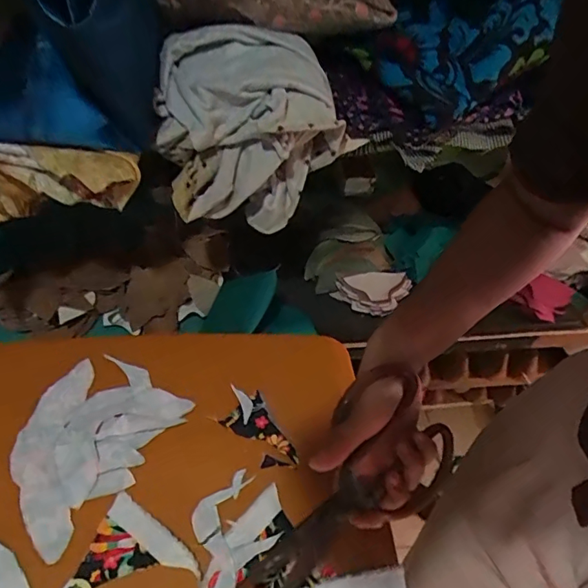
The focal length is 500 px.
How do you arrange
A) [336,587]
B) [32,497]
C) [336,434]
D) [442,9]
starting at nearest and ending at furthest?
[336,434] → [336,587] → [32,497] → [442,9]

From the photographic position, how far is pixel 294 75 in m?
0.494

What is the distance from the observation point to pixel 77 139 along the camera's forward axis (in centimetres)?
51.8

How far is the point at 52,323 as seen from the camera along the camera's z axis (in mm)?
683

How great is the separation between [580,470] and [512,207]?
0.717 feet

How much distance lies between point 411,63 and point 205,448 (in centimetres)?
43.7

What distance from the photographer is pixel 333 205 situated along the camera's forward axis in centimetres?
76.0

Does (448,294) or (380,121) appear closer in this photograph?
(448,294)

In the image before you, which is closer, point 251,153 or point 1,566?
point 1,566

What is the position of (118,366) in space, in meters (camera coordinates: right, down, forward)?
(-0.183, 0.076, 0.518)

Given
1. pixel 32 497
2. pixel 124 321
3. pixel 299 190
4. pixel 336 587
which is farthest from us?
pixel 124 321

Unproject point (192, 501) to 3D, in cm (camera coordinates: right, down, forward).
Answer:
(-8.6, 17.7, 42.4)

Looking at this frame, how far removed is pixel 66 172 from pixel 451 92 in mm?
392

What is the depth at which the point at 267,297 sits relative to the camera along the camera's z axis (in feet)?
2.100

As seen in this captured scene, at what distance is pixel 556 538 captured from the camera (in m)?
0.418

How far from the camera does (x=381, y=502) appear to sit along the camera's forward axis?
373 millimetres

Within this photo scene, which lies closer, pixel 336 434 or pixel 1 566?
pixel 336 434

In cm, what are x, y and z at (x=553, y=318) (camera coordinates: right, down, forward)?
(36.7, 3.4, 70.3)

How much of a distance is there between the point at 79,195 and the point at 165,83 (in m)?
0.144

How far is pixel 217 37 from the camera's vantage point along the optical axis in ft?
1.658

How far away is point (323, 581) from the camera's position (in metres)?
0.376

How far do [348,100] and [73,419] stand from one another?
430 mm

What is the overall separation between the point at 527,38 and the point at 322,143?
0.227 m
